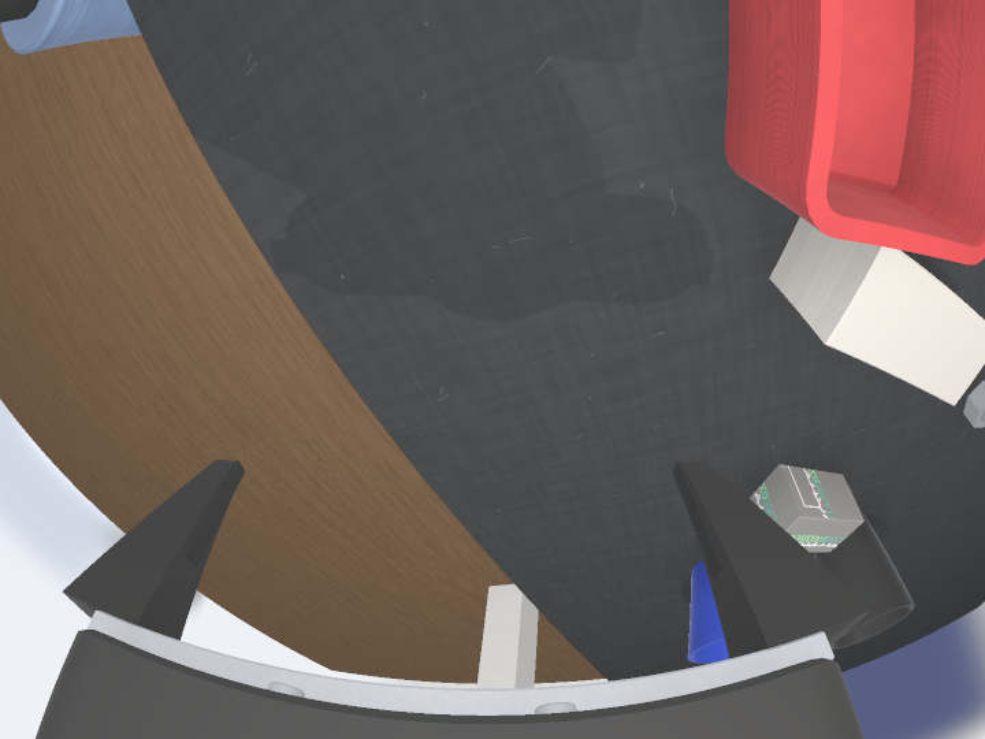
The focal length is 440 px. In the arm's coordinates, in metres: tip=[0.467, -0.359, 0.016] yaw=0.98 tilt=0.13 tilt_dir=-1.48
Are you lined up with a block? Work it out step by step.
Block: at (883, 311)
Where the gripper would land: (496, 258)
Error right in the picture ≈ 0.147 m
Error up in the picture ≈ 0.019 m, ignoring height (the point only appears below the landing spot because of the viewpoint)
Picture right, in the arm's axes = (cos(yaw), sin(yaw)) = (cos(0.98), sin(0.98)) = (0.557, 0.830)
Picture up, in the arm's axes = (-sin(yaw), cos(yaw)) = (-0.830, 0.557)
Move = error right * picture right + error up * picture up = 0.147 * (0.557, 0.830) + 0.019 * (-0.830, 0.557) = (0.066, 0.133) m
Target = tip + move = (0.467, -0.359) + (0.066, 0.133) = (0.533, -0.226) m
Distance to move = sqrt(0.066^2 + 0.133^2) = 0.148 m
Lined up (within 0.02 m)? 0.148 >= 0.02, so no
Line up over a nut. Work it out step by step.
Nut: at (976, 405)
Where the gripper would land: (496, 258)
Error right in the picture ≈ 0.354 m
Error up in the picture ≈ -0.061 m
Picture right, in the arm's axes = (cos(yaw), sin(yaw)) = (cos(0.98), sin(0.98)) = (0.557, 0.830)
Picture up, in the arm's axes = (-sin(yaw), cos(yaw)) = (-0.830, 0.557)
Move = error right * picture right + error up * picture up = 0.354 * (0.557, 0.830) + (-0.061) * (-0.830, 0.557) = (0.248, 0.260) m
Target = tip + move = (0.467, -0.359) + (0.248, 0.260) = (0.715, -0.099) m
Distance to move = sqrt(0.248^2 + 0.260^2) = 0.359 m
Lined up before moving (within 0.02 m)? 0.359 >= 0.02, so no
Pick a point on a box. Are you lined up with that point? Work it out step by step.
Box: at (810, 505)
Where the gripper would land: (496, 258)
Error right in the picture ≈ 0.200 m
Error up in the picture ≈ -0.127 m
Picture right, in the arm's axes = (cos(yaw), sin(yaw)) = (cos(0.98), sin(0.98)) = (0.557, 0.830)
Picture up, in the arm's axes = (-sin(yaw), cos(yaw)) = (-0.830, 0.557)
Move = error right * picture right + error up * picture up = 0.200 * (0.557, 0.830) + (-0.127) * (-0.830, 0.557) = (0.217, 0.095) m
Target = tip + move = (0.467, -0.359) + (0.217, 0.095) = (0.684, -0.264) m
Distance to move = sqrt(0.217^2 + 0.095^2) = 0.237 m
Lined up (within 0.02 m)? 0.237 >= 0.02, so no
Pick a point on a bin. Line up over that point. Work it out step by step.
Bin: at (872, 118)
Where the gripper would land: (496, 258)
Error right in the picture ≈ 0.160 m
Error up in the picture ≈ 0.087 m
Picture right, in the arm's axes = (cos(yaw), sin(yaw)) = (cos(0.98), sin(0.98)) = (0.557, 0.830)
Picture up, in the arm's axes = (-sin(yaw), cos(yaw)) = (-0.830, 0.557)
Move = error right * picture right + error up * picture up = 0.160 * (0.557, 0.830) + 0.087 * (-0.830, 0.557) = (0.017, 0.181) m
Target = tip + move = (0.467, -0.359) + (0.017, 0.181) = (0.484, -0.178) m
Distance to move = sqrt(0.017^2 + 0.181^2) = 0.182 m
Lined up before moving (within 0.02 m)? 0.182 >= 0.02, so no
